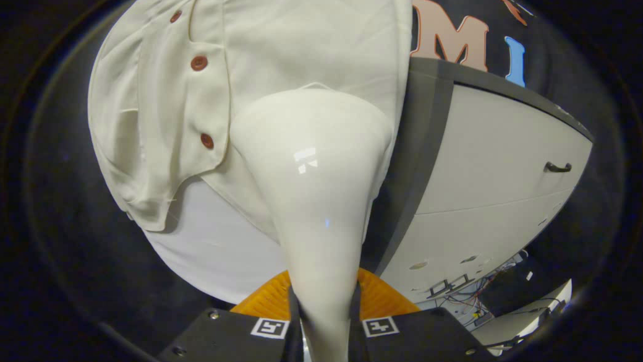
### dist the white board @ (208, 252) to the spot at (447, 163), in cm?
28cm

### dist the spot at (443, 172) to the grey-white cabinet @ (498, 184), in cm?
9cm

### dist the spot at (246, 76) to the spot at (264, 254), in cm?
20cm

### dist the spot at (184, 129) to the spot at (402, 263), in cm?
32cm

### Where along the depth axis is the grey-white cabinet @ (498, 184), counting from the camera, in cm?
15cm

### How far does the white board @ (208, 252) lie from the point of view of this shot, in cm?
21cm

